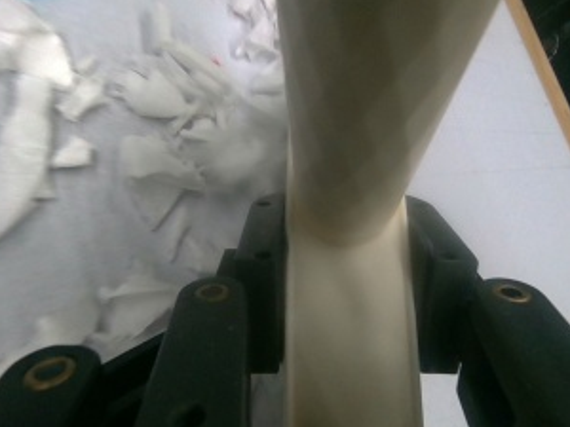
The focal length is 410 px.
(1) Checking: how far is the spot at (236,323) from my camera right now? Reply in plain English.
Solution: I'd estimate 6.5 cm.
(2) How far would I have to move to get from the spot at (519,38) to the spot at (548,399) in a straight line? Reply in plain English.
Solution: It comes to 40.0 cm.
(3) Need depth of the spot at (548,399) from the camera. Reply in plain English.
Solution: 4.8 cm or so.
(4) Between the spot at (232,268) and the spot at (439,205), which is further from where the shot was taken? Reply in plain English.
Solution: It would be the spot at (439,205).
